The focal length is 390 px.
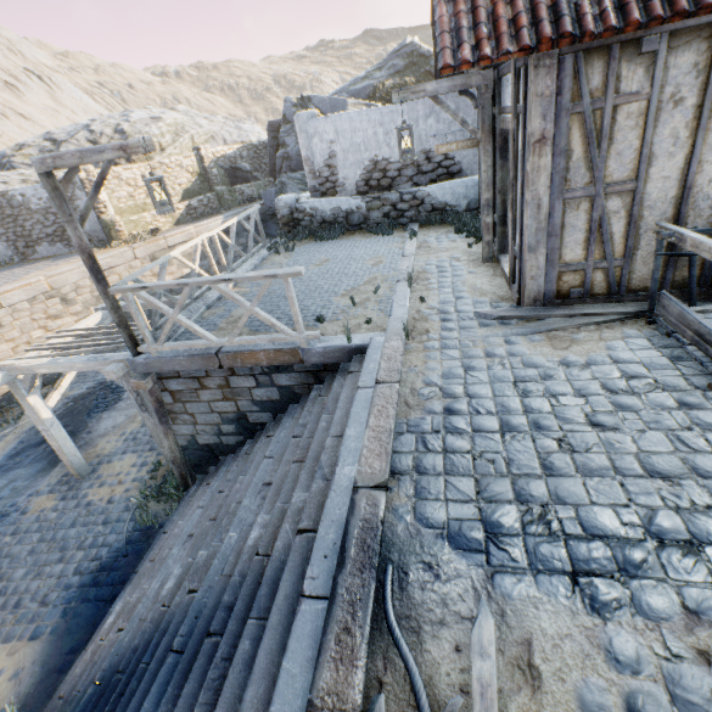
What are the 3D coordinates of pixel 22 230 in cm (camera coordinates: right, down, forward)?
(-1496, -564, 1707)

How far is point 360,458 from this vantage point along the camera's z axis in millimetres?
3481

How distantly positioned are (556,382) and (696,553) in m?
1.81

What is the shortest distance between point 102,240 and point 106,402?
9.41 metres

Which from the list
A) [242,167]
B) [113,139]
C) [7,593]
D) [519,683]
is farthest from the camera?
[113,139]

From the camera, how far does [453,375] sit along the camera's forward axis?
14.4 ft

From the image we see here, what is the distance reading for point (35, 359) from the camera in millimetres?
7506

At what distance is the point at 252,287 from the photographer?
27.4 feet

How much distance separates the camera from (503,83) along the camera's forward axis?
560cm

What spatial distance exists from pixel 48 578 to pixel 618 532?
28.8ft

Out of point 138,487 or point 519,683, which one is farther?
point 138,487

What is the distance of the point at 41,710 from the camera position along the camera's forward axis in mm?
5228

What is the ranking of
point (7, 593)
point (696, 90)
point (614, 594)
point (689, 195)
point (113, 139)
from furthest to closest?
point (113, 139)
point (7, 593)
point (689, 195)
point (696, 90)
point (614, 594)

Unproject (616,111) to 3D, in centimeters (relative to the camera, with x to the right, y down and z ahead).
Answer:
(272, -256, 403)

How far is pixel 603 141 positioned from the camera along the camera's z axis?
4.16 meters

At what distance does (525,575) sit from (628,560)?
631mm

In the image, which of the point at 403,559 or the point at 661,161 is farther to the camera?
the point at 661,161

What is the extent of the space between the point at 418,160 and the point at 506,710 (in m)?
10.8

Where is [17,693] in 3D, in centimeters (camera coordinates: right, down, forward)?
(-465, 462, 545)

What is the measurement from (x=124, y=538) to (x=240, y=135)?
93.8 feet

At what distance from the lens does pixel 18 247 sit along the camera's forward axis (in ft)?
57.3

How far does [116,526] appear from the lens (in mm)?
7652

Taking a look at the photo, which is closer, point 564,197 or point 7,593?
point 564,197
